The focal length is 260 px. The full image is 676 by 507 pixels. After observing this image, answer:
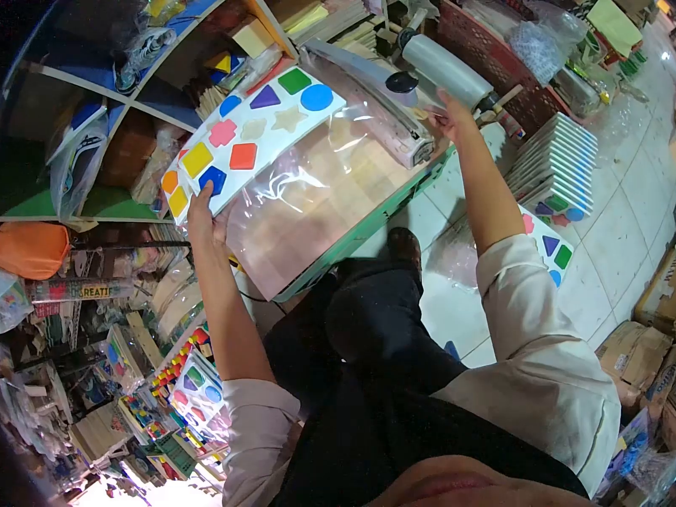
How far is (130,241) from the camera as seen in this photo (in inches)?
30.87

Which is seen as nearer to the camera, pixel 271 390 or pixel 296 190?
pixel 271 390

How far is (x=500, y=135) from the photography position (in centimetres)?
72.2

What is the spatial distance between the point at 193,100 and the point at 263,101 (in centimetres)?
36.3

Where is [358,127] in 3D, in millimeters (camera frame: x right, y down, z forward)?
(42, -289, 543)

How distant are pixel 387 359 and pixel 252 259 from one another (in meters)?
0.413

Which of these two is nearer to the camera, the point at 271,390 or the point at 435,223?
the point at 271,390

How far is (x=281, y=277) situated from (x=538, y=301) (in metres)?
0.534

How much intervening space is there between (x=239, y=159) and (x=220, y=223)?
0.360ft

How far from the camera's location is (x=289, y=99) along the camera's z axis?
40.5cm

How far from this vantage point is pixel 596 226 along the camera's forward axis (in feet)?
2.078

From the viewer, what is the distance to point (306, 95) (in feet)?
1.282

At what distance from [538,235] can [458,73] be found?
50.9cm

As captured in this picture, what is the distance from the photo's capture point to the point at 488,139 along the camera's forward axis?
734 mm

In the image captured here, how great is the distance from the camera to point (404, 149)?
0.468 meters

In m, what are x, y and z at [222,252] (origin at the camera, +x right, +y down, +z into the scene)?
(-0.181, -0.002, 0.379)

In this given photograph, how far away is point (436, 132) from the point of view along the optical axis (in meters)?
0.497

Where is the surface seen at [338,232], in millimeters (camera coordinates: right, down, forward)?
(0, -46, 575)

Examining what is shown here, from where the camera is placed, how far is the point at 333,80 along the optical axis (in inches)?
19.19

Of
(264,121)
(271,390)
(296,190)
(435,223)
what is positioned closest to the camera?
(271,390)

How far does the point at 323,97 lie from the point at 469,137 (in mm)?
258

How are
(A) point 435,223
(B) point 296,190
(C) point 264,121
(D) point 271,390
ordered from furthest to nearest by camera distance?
(A) point 435,223, (B) point 296,190, (C) point 264,121, (D) point 271,390
